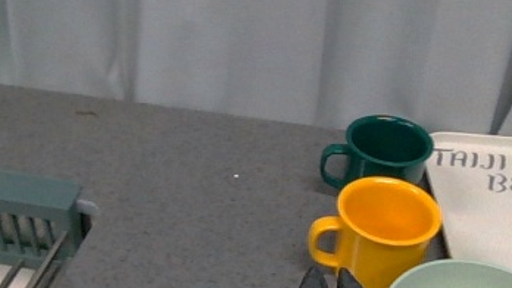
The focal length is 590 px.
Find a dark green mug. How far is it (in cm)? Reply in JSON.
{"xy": [386, 146], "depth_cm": 53.6}
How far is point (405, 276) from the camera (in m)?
0.391
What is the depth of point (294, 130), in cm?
64.6
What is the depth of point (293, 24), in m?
0.584
